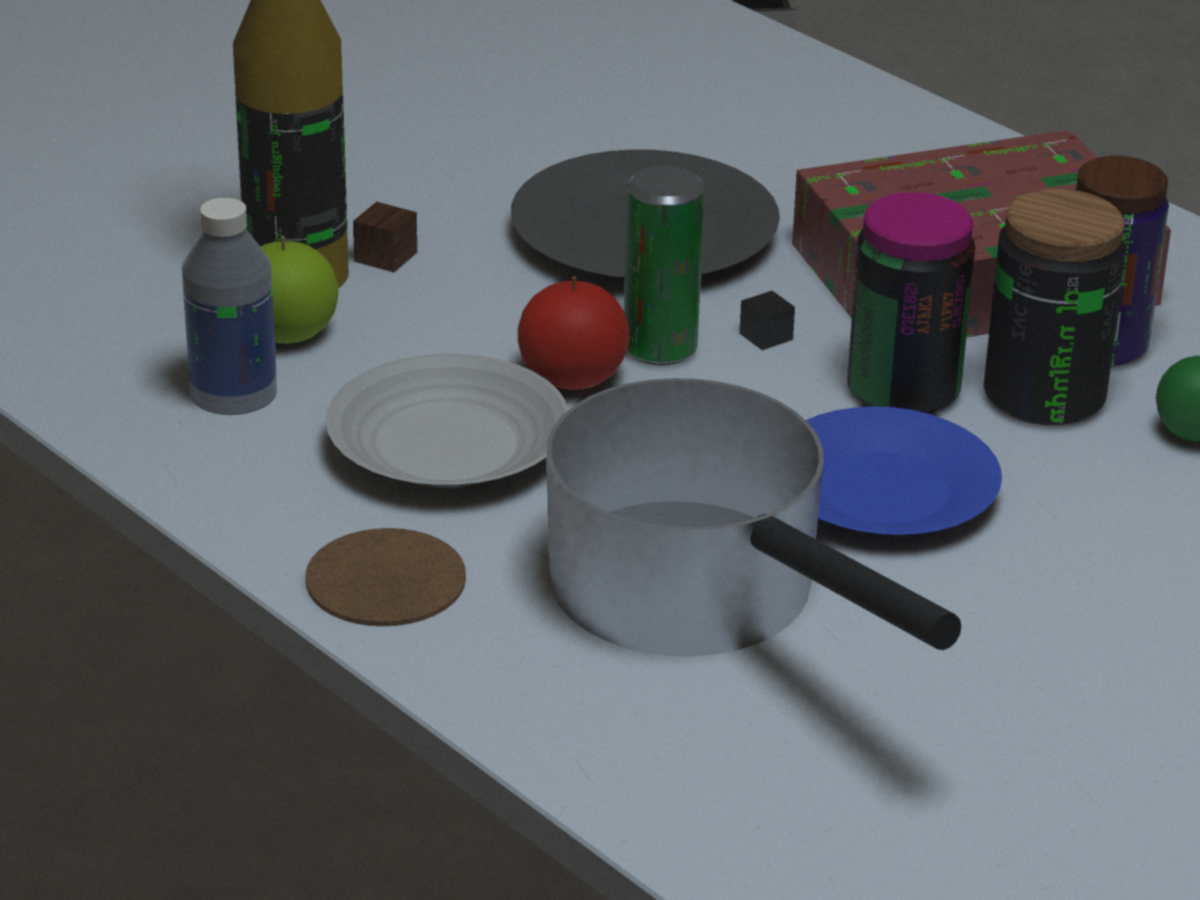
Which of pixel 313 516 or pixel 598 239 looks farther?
pixel 598 239

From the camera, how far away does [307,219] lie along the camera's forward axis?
6.946 ft

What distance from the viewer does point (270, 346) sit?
79.23 inches

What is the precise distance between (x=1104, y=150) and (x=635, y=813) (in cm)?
259.2

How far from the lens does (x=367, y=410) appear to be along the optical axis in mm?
2005

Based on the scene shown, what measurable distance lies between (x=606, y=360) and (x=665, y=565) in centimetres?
29.2

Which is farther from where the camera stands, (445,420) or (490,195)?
(490,195)

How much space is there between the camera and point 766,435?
1884 mm

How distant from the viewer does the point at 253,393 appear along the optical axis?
2016 mm

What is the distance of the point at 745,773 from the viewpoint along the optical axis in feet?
5.610

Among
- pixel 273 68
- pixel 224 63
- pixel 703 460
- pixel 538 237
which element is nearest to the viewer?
pixel 703 460

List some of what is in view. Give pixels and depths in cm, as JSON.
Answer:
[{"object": "block", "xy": [385, 236], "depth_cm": 217.3}, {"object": "plate", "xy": [594, 204], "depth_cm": 227.2}]

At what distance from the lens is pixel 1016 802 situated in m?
1.693

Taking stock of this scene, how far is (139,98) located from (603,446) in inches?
27.77

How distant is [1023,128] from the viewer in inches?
163.57

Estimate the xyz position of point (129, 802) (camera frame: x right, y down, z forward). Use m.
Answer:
(-0.460, 0.345, 2.905)

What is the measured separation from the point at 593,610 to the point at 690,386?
0.172 meters

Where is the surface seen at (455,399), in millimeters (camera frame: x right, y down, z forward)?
(-99, -35, 2030)
